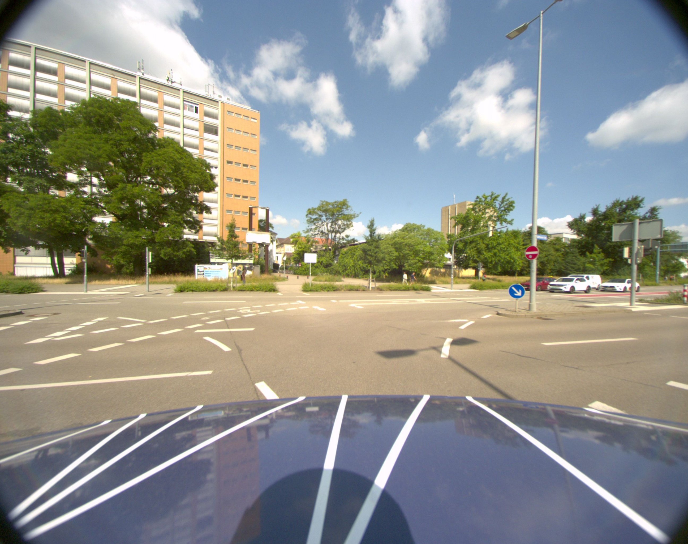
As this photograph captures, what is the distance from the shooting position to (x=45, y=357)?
4797 mm

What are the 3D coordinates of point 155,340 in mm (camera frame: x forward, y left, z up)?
(6030, 4736, -1642)

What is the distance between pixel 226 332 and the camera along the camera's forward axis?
23.0ft

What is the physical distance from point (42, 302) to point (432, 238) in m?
31.8

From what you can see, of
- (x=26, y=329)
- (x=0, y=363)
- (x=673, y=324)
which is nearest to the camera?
(x=0, y=363)

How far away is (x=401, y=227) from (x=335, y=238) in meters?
20.9

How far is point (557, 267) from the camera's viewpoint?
55.4 metres

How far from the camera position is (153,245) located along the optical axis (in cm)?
2638

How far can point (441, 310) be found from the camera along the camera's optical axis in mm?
11089

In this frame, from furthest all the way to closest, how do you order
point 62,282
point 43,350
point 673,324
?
point 62,282 → point 673,324 → point 43,350

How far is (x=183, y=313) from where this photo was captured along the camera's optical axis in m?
10.2

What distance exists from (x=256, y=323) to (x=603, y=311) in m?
14.2

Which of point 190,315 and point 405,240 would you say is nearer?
point 190,315

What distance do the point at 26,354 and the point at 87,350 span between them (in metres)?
1.04

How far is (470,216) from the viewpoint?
124 feet

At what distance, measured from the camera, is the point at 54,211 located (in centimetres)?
2022

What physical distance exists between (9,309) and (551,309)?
24.2 metres

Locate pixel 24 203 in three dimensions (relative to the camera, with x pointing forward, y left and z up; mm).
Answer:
(19502, 25929, 5699)

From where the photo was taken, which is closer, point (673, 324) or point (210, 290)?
point (673, 324)

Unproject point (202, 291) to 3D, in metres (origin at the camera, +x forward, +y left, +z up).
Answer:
(18.87, 11.15, -1.31)

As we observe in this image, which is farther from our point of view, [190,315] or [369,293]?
[369,293]

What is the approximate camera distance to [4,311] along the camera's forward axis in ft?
33.4

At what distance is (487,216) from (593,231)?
1396 inches
